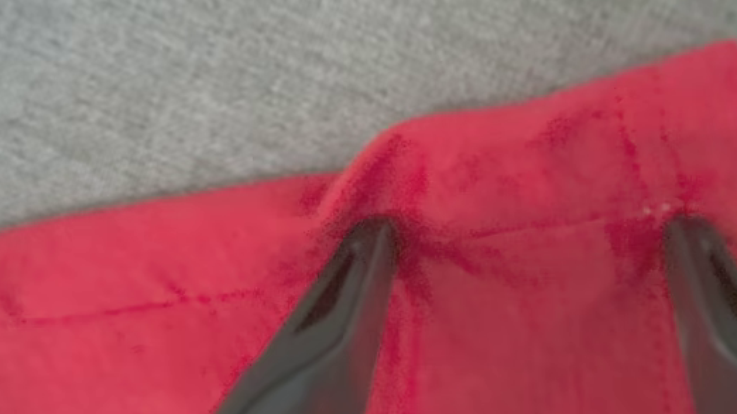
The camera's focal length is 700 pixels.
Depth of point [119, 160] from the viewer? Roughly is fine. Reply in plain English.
Point [119, 160] sits 11 cm from the camera.
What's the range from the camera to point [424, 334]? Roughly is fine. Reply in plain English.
The camera is separated from point [424, 334] by 10 cm.
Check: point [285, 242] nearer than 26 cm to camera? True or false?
True.
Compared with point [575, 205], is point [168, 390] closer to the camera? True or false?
False.
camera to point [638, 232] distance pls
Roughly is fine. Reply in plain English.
The camera sees point [638, 232] at a depth of 9 cm.
